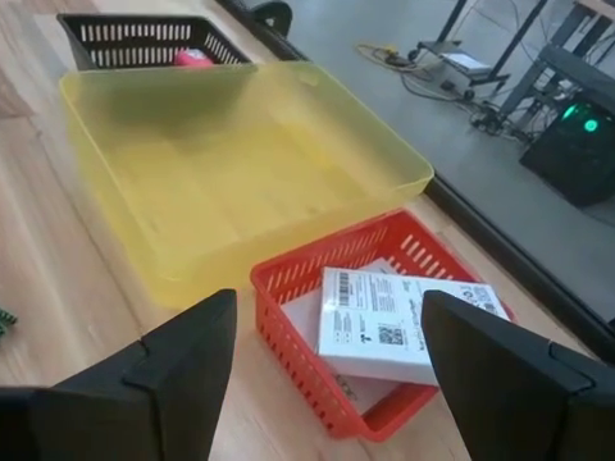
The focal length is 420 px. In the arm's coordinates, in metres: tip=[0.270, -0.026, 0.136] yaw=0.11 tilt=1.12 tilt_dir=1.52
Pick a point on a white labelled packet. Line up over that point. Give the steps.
White labelled packet: pixel (386, 314)
Spot straight below the gripper: (219, 458)
Offset right in the picture ≈ 0.082 m
Offset up in the picture ≈ 0.072 m
Picture right, in the arm's axes = (cos(yaw), sin(yaw)) = (cos(0.11), sin(0.11)) = (0.994, 0.110)
Picture up, in the arm's axes = (-sin(yaw), cos(yaw)) = (-0.110, 0.994)
Move = offset right × picture right + offset up × picture up = 0.082 × (0.994, 0.110) + 0.072 × (-0.110, 0.994) = (0.074, 0.081) m
Goal = tip + move = (0.270, -0.026) + (0.074, 0.081) = (0.344, 0.055) m
Length of the move = √(0.074² + 0.081²) = 0.110 m
Lined up before moving (within 0.02 m)? 0.110 ≥ 0.02, so no
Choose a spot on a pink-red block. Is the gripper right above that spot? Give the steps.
Pink-red block: pixel (186, 56)
Spot straight below the gripper: (219, 458)
Offset right in the picture ≈ -0.082 m
Offset up in the picture ≈ 0.362 m
Picture right, in the arm's axes = (cos(yaw), sin(yaw)) = (cos(0.11), sin(0.11)) = (0.994, 0.110)
Picture up, in the arm's axes = (-sin(yaw), cos(yaw)) = (-0.110, 0.994)
Move = offset right × picture right + offset up × picture up = -0.082 × (0.994, 0.110) + 0.362 × (-0.110, 0.994) = (-0.121, 0.351) m
Goal = tip + move = (0.270, -0.026) + (-0.121, 0.351) = (0.149, 0.325) m
Length of the move = √((-0.121)² + 0.351²) = 0.371 m
Lined up (within 0.02 m)? 0.371 ≥ 0.02, so no
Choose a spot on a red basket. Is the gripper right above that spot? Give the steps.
Red basket: pixel (304, 346)
Spot straight below the gripper: (219, 458)
Offset right in the picture ≈ 0.030 m
Offset up in the picture ≈ 0.044 m
Picture right, in the arm's axes = (cos(yaw), sin(yaw)) = (cos(0.11), sin(0.11)) = (0.994, 0.110)
Picture up, in the arm's axes = (-sin(yaw), cos(yaw)) = (-0.110, 0.994)
Move = offset right × picture right + offset up × picture up = 0.030 × (0.994, 0.110) + 0.044 × (-0.110, 0.994) = (0.025, 0.047) m
Goal = tip + move = (0.270, -0.026) + (0.025, 0.047) = (0.295, 0.021) m
Length of the move = √(0.025² + 0.047²) = 0.053 m
Lined up (within 0.02 m)? 0.053 ≥ 0.02, so no
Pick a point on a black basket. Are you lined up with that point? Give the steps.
Black basket: pixel (137, 37)
Spot straight below the gripper: (219, 458)
Offset right in the picture ≈ -0.133 m
Offset up in the picture ≈ 0.371 m
Picture right, in the arm's axes = (cos(yaw), sin(yaw)) = (cos(0.11), sin(0.11)) = (0.994, 0.110)
Picture up, in the arm's axes = (-sin(yaw), cos(yaw)) = (-0.110, 0.994)
Move = offset right × picture right + offset up × picture up = -0.133 × (0.994, 0.110) + 0.371 × (-0.110, 0.994) = (-0.173, 0.354) m
Goal = tip + move = (0.270, -0.026) + (-0.173, 0.354) = (0.097, 0.328) m
Length of the move = √((-0.173)² + 0.354²) = 0.394 m
Lined up (within 0.02 m)? 0.394 ≥ 0.02, so no
